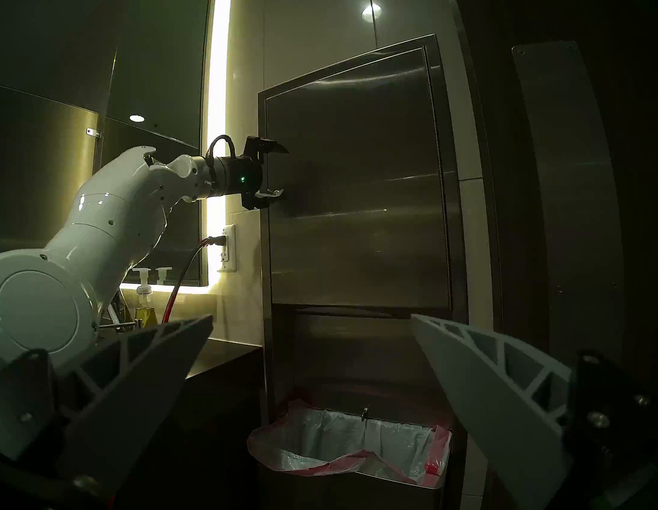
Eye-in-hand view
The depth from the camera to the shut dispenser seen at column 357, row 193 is 58 centimetres.
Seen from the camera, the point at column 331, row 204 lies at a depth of 60 centimetres.
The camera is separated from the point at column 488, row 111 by 26 centimetres.
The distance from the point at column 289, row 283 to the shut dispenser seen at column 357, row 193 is 25 centimetres.
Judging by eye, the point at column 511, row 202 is 26 centimetres from the camera.
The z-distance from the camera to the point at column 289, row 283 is 65 centimetres.
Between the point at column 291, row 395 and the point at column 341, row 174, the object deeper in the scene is the point at column 291, row 395.
